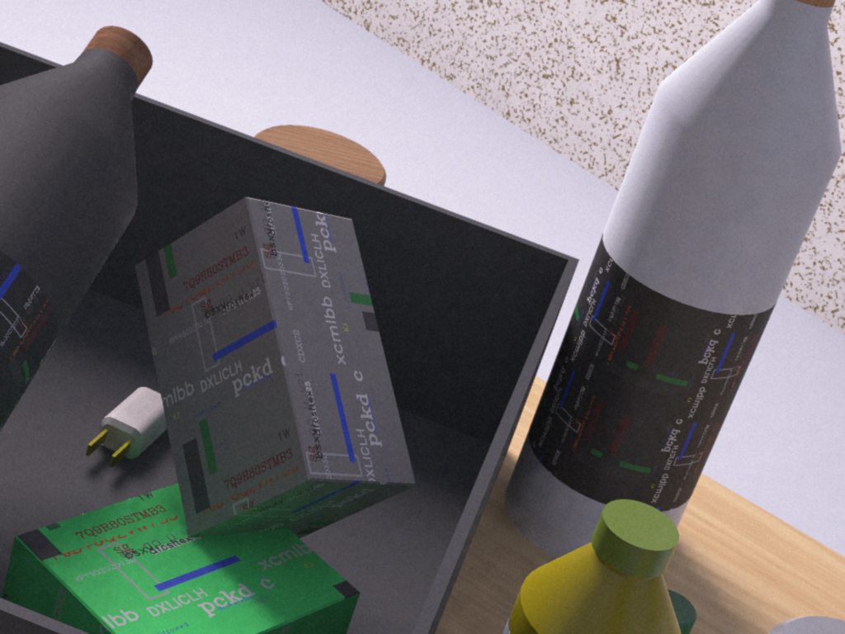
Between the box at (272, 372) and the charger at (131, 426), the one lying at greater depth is the charger.
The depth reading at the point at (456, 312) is 94.8 cm.
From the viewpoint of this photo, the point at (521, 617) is 69.2 cm away.
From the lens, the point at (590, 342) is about 86.7 cm away.
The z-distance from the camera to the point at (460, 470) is 94.6 cm.
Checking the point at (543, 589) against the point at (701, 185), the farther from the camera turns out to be the point at (701, 185).
